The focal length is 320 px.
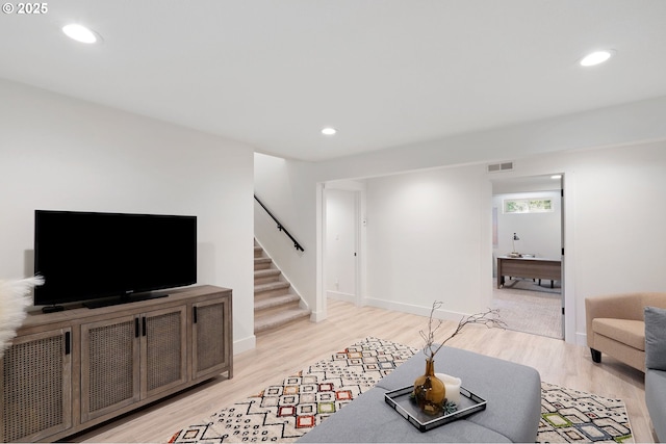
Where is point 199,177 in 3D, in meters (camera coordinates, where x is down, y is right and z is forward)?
(-0.47, -1.41, 3.38)

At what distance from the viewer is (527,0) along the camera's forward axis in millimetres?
1452

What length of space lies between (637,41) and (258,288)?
179 inches

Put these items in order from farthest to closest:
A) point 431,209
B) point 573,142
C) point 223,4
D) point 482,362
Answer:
point 431,209
point 573,142
point 482,362
point 223,4

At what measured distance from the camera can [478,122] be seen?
3.10 meters

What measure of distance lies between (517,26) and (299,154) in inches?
122

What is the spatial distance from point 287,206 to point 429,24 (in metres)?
3.89

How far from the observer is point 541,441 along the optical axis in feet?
6.86

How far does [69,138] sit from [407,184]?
4374 millimetres

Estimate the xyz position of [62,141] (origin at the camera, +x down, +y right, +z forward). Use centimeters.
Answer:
(-62, -210, 249)

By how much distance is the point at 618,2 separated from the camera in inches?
57.6

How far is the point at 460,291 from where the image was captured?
480 cm

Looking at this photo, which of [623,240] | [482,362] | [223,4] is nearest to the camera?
[223,4]

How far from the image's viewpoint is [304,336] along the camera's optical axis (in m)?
4.20

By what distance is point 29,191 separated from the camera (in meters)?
2.34

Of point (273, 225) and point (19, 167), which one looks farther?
point (273, 225)

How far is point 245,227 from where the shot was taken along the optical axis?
380 cm

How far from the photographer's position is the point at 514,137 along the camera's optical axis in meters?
3.18

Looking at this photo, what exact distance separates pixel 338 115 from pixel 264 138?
110 centimetres

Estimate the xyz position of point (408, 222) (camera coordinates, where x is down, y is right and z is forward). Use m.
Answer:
(0.00, 1.26, 5.36)

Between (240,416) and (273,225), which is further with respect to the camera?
(273,225)

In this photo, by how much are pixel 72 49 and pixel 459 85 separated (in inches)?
97.2

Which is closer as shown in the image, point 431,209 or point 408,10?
point 408,10
